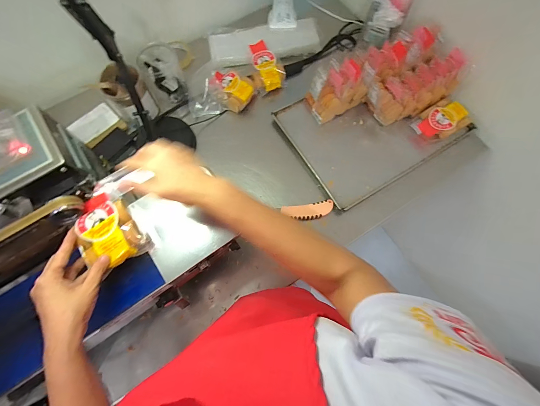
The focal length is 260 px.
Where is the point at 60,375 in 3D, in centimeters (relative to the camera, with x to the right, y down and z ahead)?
(-24.1, 19.8, 30.3)

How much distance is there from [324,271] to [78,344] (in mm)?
314

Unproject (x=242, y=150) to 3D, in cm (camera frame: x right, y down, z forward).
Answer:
(-7.5, -14.5, 72.4)

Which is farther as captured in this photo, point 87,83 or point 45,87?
point 87,83

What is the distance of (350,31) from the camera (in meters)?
0.78

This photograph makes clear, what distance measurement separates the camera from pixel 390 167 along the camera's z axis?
65.3 centimetres

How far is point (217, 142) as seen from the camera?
713 millimetres

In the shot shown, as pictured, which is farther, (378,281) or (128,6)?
(128,6)

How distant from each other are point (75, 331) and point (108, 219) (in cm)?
15.6

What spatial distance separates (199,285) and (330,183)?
0.38m

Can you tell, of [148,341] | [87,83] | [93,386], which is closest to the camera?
[93,386]

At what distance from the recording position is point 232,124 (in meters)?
0.72

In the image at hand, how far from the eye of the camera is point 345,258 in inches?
13.31

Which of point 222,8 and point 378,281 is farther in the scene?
point 222,8

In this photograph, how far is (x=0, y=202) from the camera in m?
0.38

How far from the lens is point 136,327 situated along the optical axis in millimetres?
547

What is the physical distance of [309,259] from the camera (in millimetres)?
334

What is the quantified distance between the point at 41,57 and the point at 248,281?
2.290ft

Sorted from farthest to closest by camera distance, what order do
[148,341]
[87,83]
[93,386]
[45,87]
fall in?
[87,83] > [45,87] > [148,341] > [93,386]

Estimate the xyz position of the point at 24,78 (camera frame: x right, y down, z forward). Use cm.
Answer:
(-55.8, -28.2, 60.0)

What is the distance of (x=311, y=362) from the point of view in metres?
0.21

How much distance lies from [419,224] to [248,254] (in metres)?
0.97

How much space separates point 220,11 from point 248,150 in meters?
0.44
